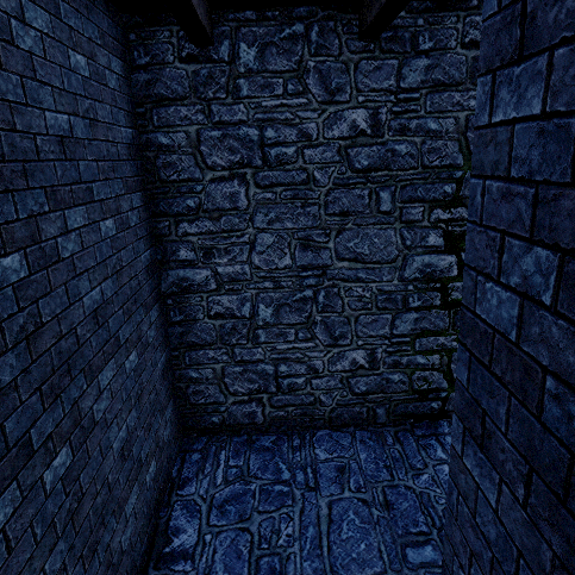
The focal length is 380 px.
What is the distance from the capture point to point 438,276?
219 inches

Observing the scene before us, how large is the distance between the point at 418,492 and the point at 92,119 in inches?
226

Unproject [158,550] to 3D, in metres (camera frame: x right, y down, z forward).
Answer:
(-1.47, 2.99, 4.56)

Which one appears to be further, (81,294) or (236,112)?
(236,112)

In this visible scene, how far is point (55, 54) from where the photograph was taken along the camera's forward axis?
9.61ft

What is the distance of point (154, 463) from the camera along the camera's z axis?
488 centimetres

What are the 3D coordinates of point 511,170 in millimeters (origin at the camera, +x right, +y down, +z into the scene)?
(767, -403, 1284)

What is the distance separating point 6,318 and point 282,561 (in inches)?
151

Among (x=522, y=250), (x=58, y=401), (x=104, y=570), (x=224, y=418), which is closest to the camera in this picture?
(x=522, y=250)

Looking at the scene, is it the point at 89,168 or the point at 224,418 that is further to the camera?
the point at 224,418

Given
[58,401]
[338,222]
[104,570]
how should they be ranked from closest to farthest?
[58,401] → [104,570] → [338,222]

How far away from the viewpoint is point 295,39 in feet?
14.7

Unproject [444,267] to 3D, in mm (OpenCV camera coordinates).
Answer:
(2278, -311, 5521)

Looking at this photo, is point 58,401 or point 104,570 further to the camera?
point 104,570

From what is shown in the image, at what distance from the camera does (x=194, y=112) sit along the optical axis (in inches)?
186

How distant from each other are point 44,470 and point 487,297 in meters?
2.99

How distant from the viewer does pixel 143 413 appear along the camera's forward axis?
15.0ft

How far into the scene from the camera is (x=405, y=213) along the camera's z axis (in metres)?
5.25

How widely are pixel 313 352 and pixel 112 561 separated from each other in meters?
3.36

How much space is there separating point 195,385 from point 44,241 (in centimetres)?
374

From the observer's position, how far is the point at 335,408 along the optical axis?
6.23 m

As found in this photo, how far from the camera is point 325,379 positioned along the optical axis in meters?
6.04

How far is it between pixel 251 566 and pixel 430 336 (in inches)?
148
